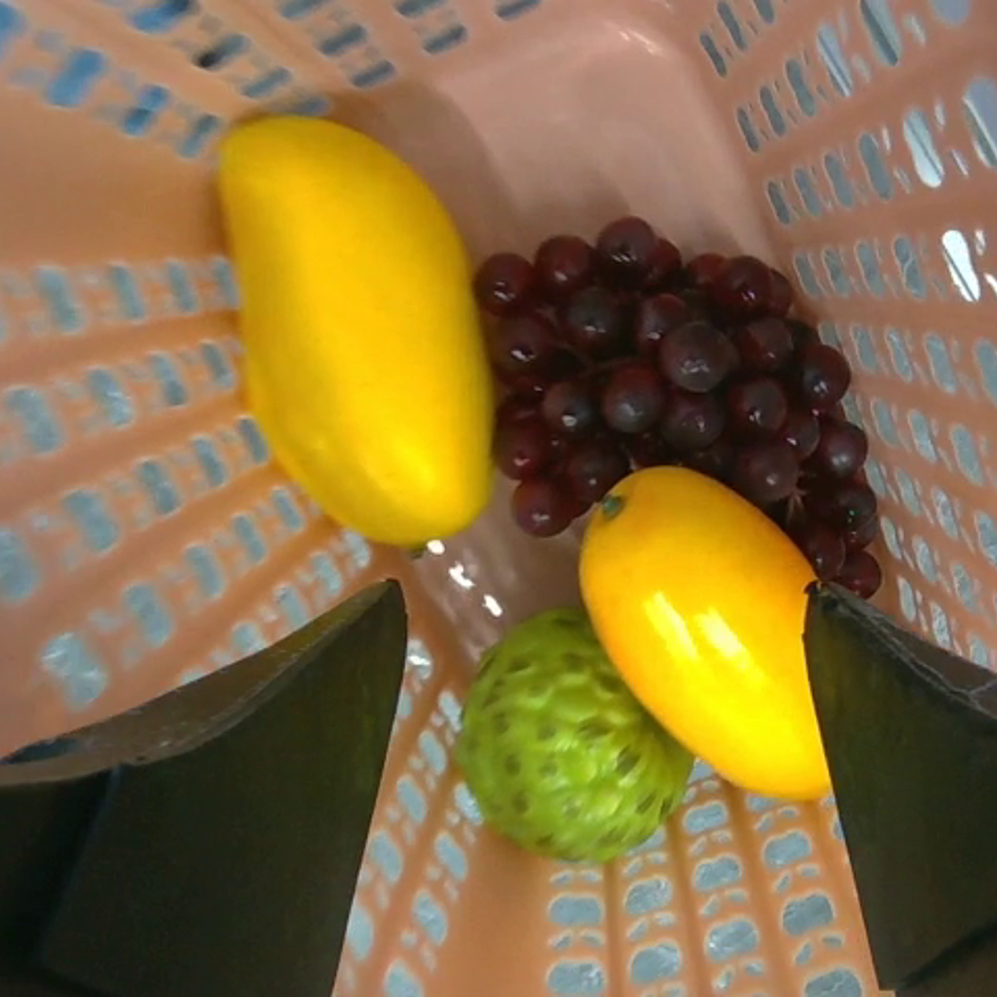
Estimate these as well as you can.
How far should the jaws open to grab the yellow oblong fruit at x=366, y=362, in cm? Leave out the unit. 6.1
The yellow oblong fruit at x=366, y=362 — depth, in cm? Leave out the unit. 20.8
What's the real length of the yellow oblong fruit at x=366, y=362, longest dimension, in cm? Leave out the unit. 11.3
